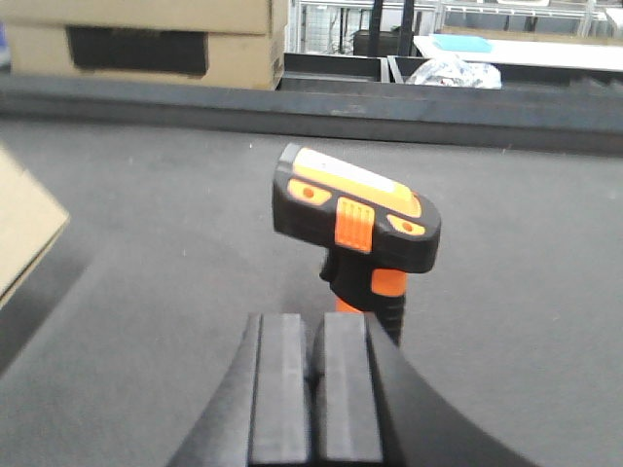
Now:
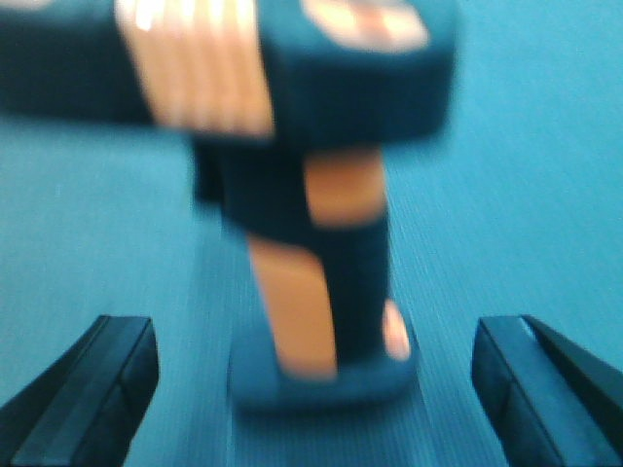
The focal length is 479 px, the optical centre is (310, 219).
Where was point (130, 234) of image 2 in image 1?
[229, 288]
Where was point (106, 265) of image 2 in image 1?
[215, 302]
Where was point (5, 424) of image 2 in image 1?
on the gripper
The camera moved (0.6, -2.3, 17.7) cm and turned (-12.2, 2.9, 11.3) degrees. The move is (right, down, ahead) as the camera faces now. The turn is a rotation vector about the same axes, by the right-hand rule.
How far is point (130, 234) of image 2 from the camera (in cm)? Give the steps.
In image 1: (229, 288)
Lens distortion: small
Without the rotation = (229, 288) rotated by (12.2, -2.9, -11.3) degrees = (210, 203)
Shift in x = 210 − 130 = 80 px
Pixels from centre = 210 − 310 = -100 px
Depth = (focal length × move right − pixels from centre × move ahead) / shift = (479 × 0.6 − (-100) × 17.7) / 80 = (287.4 − (-1770)) / 80 = 2057.4 / 80 = 25.7 cm
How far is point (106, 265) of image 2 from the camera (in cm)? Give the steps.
In image 1: (215, 302)
Lens distortion: small
Without the rotation = (215, 302) rotated by (12.2, -2.9, -11.3) degrees = (200, 219)
Shift in x = 200 − 106 = 94 px
Pixels from centre = 200 − 310 = -110 px
Depth = (focal length × move right − pixels from centre × move ahead) / shift = (479 × 0.6 − (-110) × 17.7) / 94 = (287.4 − (-1947)) / 94 = 2234.4 / 94 = 23.8 cm
